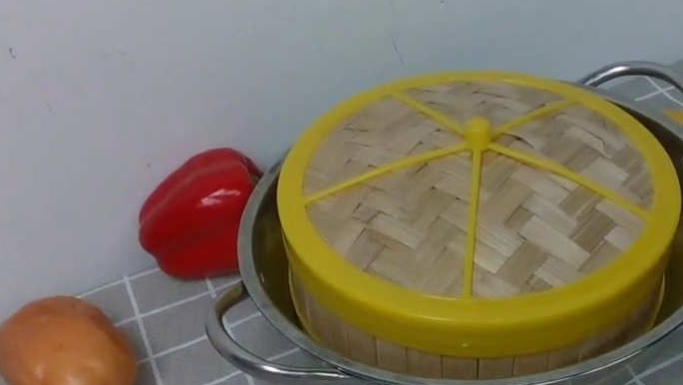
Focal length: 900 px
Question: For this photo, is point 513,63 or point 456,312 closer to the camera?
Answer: point 456,312

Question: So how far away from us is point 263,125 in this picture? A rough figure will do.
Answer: about 603 mm

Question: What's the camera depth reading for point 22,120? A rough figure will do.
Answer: about 539 mm

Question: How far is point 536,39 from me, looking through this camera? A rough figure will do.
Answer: about 663 mm

